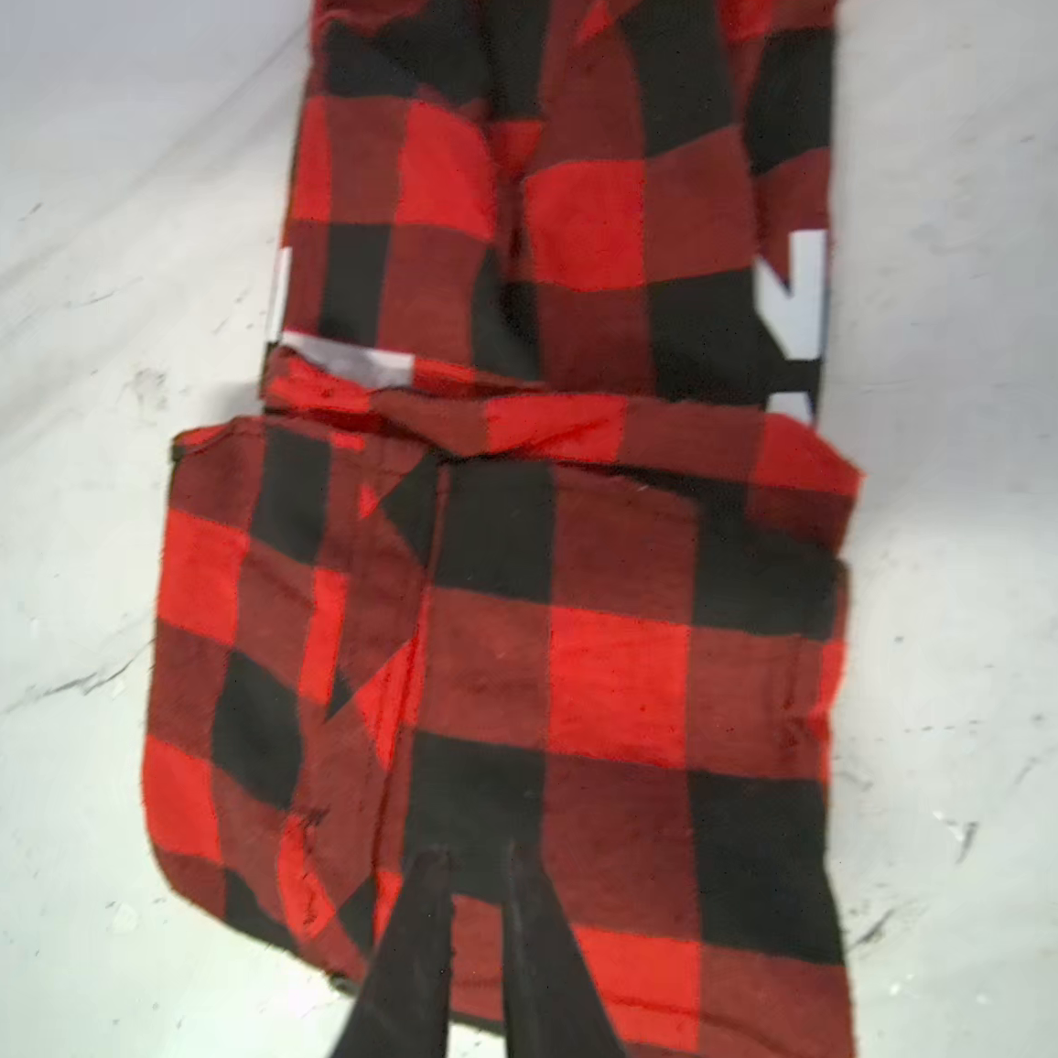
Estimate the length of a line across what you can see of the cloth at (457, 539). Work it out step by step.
Physical span: about 22.3 cm
Edge pixels: (166, 537), (839, 543)
Span in pixels = sqrt((839 - 166)^2 + (543 - 537)^2) = 673 px
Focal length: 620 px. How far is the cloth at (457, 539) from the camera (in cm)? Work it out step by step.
Depth = focal length * physical span / span in pixels = 620 * 22.3 / 673 = 20.5 cm
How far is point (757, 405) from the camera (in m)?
0.188
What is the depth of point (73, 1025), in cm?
27.7
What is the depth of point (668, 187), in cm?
19.7
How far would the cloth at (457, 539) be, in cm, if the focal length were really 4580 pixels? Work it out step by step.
Depth = focal length * physical span / span in pixels = 4580 * 22.3 / 673 = 151.8 cm
